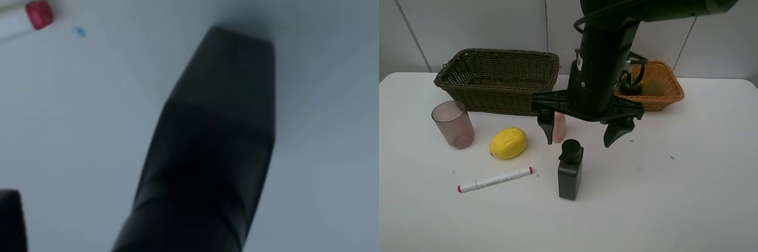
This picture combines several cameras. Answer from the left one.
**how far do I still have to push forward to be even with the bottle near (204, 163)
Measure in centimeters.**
about 2.0 cm

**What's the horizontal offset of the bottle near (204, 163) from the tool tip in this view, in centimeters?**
left: 0.4 cm

